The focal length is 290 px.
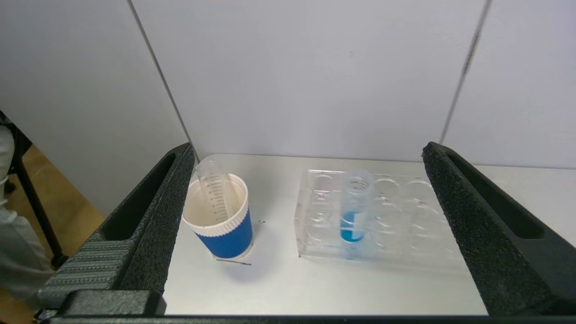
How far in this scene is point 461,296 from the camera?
316 millimetres

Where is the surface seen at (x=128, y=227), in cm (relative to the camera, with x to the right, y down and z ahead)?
(-4.5, 1.9, 8.2)

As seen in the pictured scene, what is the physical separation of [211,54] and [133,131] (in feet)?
0.942

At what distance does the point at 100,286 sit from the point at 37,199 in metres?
1.717

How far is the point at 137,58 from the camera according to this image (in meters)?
0.442

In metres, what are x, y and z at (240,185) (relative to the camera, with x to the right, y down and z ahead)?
(-0.053, 0.031, 0.352)

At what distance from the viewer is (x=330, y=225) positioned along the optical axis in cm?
39.3

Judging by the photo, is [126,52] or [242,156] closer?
[126,52]

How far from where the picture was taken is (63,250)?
4.751ft

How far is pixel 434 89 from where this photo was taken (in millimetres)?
376

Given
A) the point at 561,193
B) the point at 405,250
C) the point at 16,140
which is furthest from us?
the point at 16,140

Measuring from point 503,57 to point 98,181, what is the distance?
886 millimetres

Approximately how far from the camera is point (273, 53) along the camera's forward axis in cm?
38.6

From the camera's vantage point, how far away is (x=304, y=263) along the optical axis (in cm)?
36.6

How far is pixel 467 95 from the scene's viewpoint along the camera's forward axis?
1.225 ft

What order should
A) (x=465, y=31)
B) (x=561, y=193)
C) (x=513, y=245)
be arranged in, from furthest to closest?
(x=561, y=193) > (x=465, y=31) > (x=513, y=245)

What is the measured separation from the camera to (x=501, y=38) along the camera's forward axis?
0.318 metres

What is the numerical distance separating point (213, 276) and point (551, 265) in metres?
0.358

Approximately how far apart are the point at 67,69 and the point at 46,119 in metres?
0.202

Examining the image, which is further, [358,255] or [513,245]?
[358,255]

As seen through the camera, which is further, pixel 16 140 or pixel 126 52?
pixel 16 140

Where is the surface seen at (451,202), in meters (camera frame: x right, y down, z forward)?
(0.057, 0.015, 0.099)

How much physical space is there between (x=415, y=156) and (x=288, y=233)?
0.237 m
